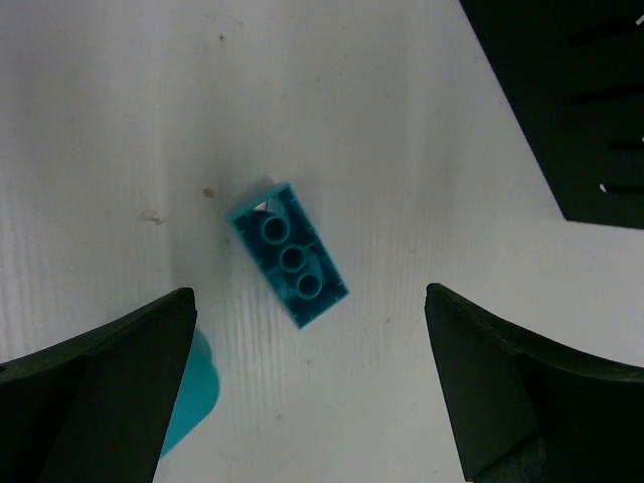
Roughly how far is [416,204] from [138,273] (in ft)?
0.502

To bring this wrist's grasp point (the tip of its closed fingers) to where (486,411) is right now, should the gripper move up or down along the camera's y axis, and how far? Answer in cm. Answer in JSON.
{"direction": "down", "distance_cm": 2.0}

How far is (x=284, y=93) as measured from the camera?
0.194m

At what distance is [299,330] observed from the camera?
0.218 meters

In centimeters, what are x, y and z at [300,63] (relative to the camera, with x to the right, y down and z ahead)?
(-1.2, -8.9, 19.5)

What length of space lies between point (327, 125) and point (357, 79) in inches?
1.15

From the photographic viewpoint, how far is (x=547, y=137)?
24.2 cm

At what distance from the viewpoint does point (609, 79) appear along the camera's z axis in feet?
0.623

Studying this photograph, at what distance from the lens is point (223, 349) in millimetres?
204

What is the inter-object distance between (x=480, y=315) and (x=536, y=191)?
198mm

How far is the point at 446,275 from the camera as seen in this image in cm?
25.0

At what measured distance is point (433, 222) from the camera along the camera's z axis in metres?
0.240

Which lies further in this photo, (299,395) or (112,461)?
(299,395)

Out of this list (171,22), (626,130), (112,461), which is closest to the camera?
(112,461)

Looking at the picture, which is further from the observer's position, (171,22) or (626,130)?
(626,130)

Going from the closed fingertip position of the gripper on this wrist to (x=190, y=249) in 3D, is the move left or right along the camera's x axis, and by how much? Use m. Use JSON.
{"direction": "left", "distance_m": 0.059}

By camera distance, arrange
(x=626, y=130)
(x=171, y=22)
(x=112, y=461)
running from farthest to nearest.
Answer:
(x=626, y=130)
(x=171, y=22)
(x=112, y=461)

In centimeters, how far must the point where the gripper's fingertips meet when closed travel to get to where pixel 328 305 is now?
4.9

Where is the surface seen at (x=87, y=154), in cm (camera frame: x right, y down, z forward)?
(-10.1, -3.8, 16.7)

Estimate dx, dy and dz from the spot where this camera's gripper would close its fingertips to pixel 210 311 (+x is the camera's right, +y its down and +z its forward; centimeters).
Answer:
(-5.1, 1.4, 4.9)

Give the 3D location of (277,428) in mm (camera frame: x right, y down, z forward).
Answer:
(-26, 103, 222)

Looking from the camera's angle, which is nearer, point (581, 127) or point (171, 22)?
point (171, 22)

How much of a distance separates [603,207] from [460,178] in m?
0.096

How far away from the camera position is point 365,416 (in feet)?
0.801

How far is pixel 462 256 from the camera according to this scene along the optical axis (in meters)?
0.253

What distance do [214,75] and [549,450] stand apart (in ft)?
0.601
